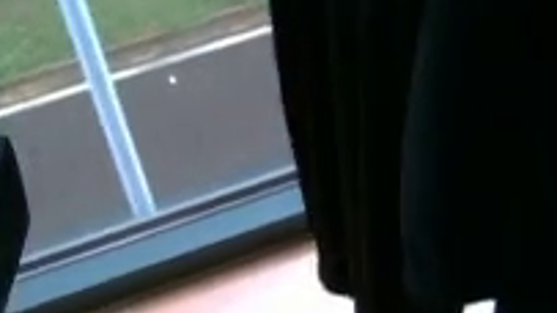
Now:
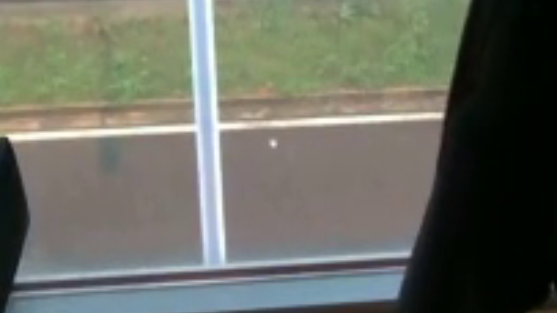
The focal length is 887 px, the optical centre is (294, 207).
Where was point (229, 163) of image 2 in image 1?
[132, 112]
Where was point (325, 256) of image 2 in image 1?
[249, 182]
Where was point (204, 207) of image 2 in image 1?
[119, 162]
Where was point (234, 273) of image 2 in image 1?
[166, 219]
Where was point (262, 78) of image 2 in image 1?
[144, 18]
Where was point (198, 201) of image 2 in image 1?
[110, 160]
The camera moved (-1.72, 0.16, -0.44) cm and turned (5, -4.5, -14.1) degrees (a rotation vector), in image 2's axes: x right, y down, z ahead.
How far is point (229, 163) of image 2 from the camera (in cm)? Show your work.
Same point in image 1: (132, 112)
Lens distortion: small
With the camera's turn undone = (132, 112) rotated by (-5, 4.5, 14.1) degrees = (221, 162)
Disparity in x = 221 − 229 = -8 px, too small to triangulate
Estimated depth ≈ 149.5 cm
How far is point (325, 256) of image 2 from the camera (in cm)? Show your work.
Same point in image 1: (249, 182)
Lens distortion: small
With the camera's turn undone = (249, 182) rotated by (-5, 4.5, 14.1) degrees = (316, 257)
Disparity in x = 316 − 325 = -9 px, too small to triangulate
Estimated depth ≈ 168.1 cm
